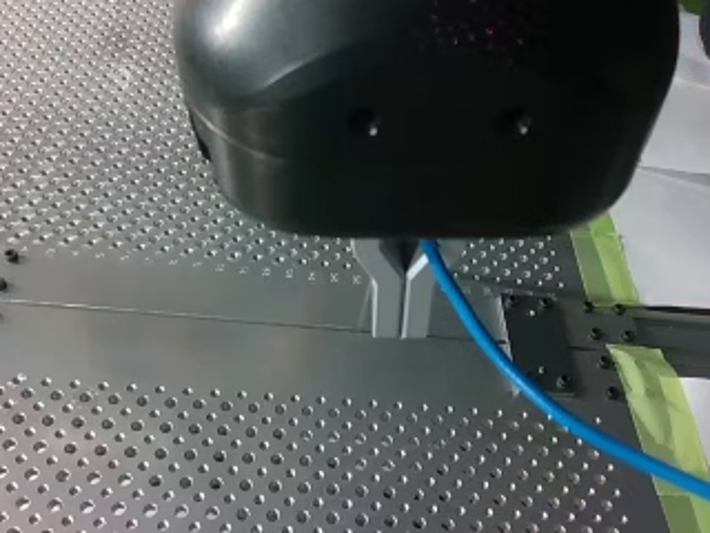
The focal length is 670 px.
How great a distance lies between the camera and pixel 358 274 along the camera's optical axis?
59.9 centimetres

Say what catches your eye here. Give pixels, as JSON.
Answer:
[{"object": "blue cable", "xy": [498, 356]}]

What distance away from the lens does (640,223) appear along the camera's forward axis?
2.309 ft

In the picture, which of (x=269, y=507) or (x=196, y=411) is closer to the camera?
(x=269, y=507)

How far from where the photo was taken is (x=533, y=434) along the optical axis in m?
0.517

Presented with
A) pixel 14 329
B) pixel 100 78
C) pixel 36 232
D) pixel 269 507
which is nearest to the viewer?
pixel 269 507

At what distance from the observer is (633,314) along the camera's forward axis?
2.024 feet

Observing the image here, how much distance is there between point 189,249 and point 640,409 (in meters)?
0.400

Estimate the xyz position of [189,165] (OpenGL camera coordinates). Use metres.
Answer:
(-0.161, 0.098, -0.661)

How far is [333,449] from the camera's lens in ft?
1.586

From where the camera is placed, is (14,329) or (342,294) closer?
(14,329)

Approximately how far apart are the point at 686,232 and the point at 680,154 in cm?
14.0

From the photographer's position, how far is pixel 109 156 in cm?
65.3

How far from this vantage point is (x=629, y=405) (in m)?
0.548

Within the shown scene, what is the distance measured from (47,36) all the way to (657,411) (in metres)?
0.733

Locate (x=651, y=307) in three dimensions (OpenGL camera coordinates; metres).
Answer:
(0.274, -0.038, -0.627)

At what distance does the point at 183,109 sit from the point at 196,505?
1.414 ft

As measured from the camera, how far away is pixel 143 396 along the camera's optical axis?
0.491m
